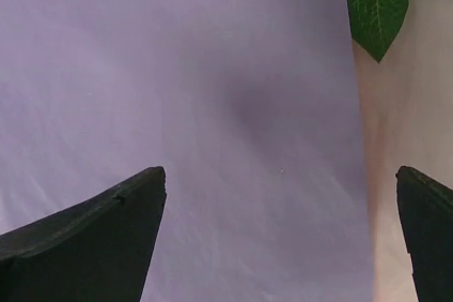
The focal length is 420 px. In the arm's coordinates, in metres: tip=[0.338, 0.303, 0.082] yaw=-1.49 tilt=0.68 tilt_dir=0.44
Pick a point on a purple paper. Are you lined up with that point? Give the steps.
Purple paper: pixel (191, 53)
Where the gripper would land if lowered straight down: (316, 130)
Error right in the picture ≈ -0.065 m
Error up in the picture ≈ 0.036 m
Picture right, in the arm's axes = (cos(yaw), sin(yaw)) = (cos(-1.49), sin(-1.49)) = (0.081, -0.997)
Picture up, in the arm's axes = (-sin(yaw), cos(yaw)) = (0.997, 0.081)
Move = error right * picture right + error up * picture up = -0.065 * (0.081, -0.997) + 0.036 * (0.997, 0.081) = (0.031, 0.068) m
Target = tip + move = (0.338, 0.303) + (0.031, 0.068) = (0.369, 0.371) m
Length of the move = sqrt(0.031^2 + 0.068^2) = 0.075 m
Lined up (within 0.02 m)? 0.075 >= 0.02, so no
